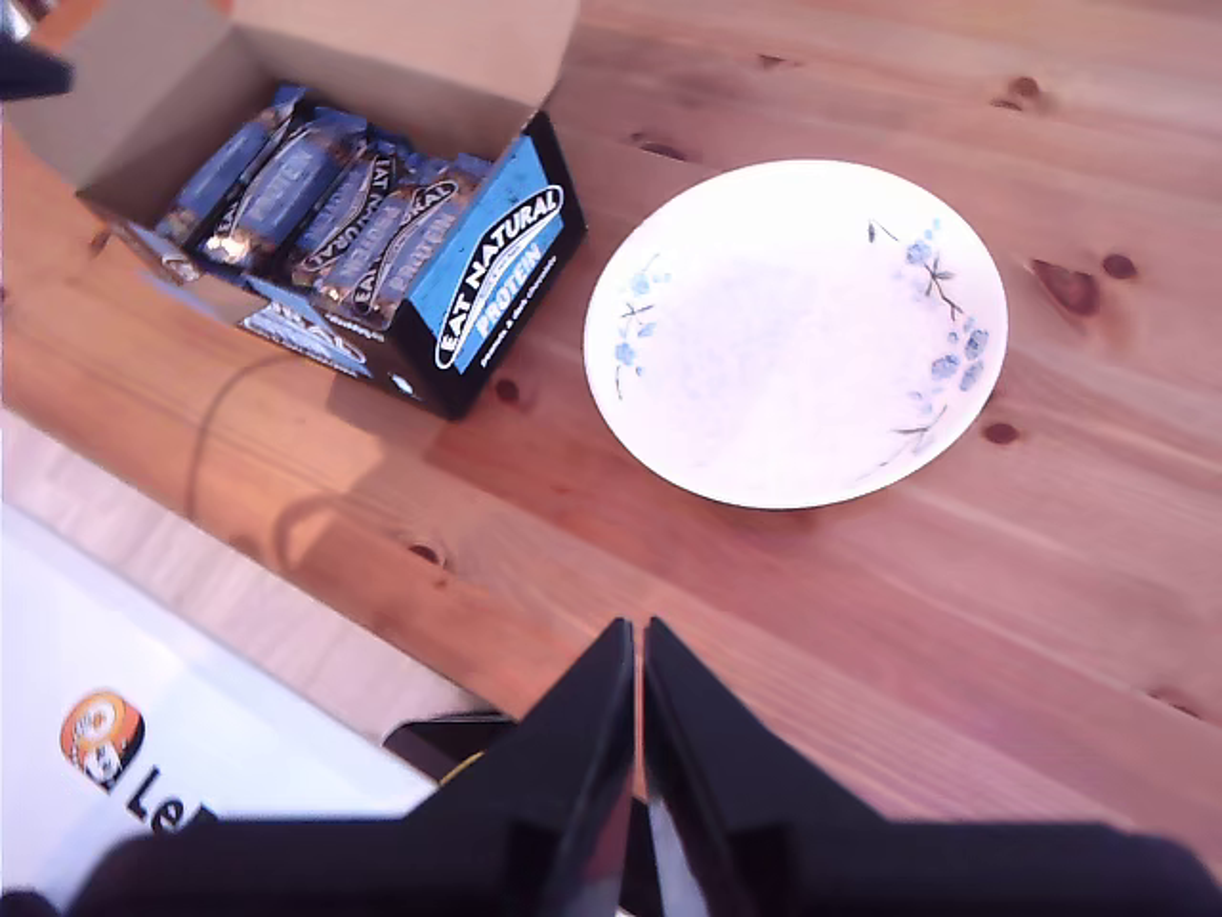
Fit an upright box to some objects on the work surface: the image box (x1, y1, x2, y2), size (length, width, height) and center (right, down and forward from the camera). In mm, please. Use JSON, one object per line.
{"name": "white floral plate", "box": [584, 160, 1008, 508], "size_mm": [188, 177, 36], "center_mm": [85, -60, 421]}

